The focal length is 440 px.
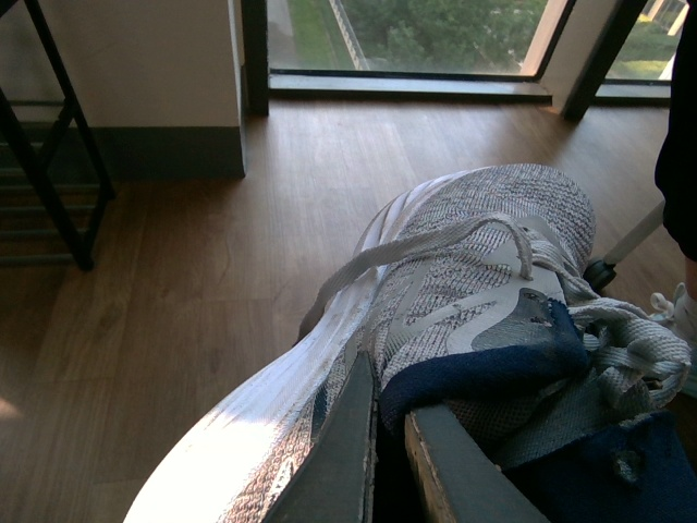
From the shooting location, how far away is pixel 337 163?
3.311ft

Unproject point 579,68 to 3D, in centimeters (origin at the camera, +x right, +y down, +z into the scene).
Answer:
(64.8, -55.7, 120.4)

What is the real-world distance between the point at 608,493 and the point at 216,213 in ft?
2.764

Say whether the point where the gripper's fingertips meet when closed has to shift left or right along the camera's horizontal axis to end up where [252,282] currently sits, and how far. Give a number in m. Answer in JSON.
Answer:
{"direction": "left", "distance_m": 0.175}

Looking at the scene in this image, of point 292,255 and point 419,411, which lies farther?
point 292,255

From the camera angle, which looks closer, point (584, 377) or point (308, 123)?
point (584, 377)

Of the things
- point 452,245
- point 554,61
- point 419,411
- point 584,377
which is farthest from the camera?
point 554,61

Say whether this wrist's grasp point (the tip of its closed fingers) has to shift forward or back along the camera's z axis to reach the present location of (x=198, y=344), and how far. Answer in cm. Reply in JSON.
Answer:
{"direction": "forward", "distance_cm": 56.1}

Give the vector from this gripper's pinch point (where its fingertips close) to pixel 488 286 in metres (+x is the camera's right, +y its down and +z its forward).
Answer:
(0.028, -0.018, 0.011)

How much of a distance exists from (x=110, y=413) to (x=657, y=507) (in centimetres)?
64.6

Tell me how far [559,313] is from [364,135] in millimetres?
1070

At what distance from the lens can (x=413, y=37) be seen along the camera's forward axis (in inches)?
50.12

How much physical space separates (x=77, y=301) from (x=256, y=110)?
0.651 m

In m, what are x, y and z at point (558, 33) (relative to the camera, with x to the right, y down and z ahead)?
(0.608, -0.678, 1.247)

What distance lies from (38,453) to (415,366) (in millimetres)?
651

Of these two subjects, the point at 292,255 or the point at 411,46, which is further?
the point at 411,46

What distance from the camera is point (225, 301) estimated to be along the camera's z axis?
28.28 inches

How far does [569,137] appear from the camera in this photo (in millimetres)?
1237

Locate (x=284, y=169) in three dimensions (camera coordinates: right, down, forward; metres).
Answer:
(-0.144, -0.219, 0.976)

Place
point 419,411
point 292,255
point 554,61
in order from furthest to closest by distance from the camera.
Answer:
point 554,61, point 292,255, point 419,411

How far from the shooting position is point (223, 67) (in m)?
0.778

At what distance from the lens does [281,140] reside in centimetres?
105.8

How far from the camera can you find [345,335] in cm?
14.3

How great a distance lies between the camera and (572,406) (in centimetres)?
9.3

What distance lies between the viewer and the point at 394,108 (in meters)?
1.241

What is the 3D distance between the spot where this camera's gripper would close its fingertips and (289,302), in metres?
0.640

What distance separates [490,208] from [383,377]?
90 millimetres
